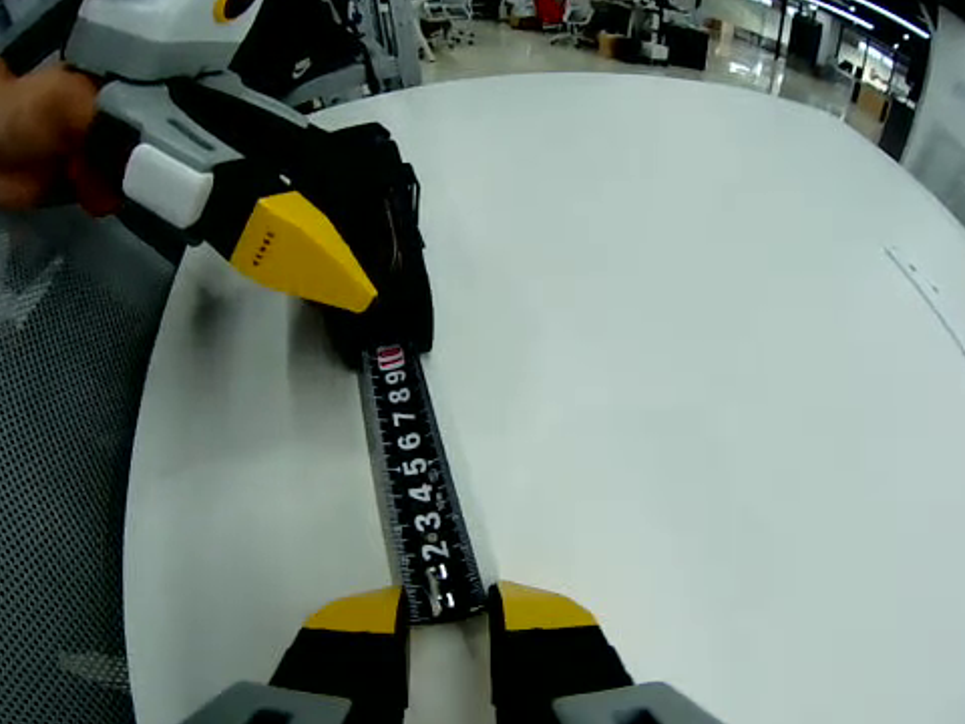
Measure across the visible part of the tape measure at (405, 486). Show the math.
Actual span ≈ 2.4 cm
Endpoints: (378, 495), (449, 474)
Span in the image = sqrt((449 - 378)^2 + (495 - 474)^2) = 74 px
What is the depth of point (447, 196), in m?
0.26
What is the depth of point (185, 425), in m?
0.17
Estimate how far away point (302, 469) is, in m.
0.16
